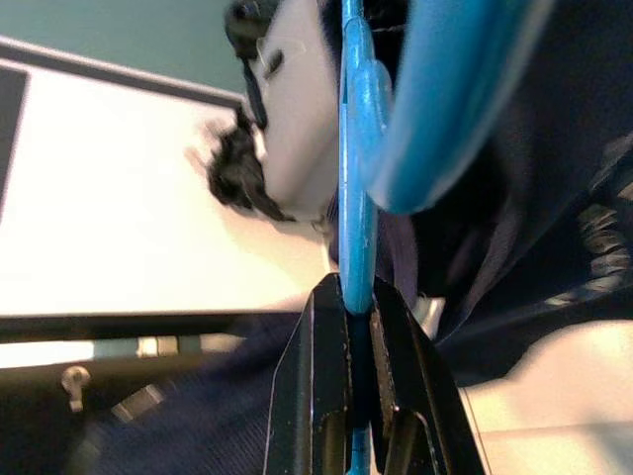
Q1. Please report the distance between the lens and the point at (287, 351). [millimetres] A rough figure will do.
A1. 77

Q2. Please report the distance between the lens and the point at (430, 376). [millimetres] A rough figure will do.
A2. 70

Q3. Please report the distance between the lens and the point at (373, 370). [millimetres] A rough figure will do.
A3. 77

Q4. Please report the distance between the lens and the point at (333, 368). [millimetres] A rough figure will do.
A4. 70

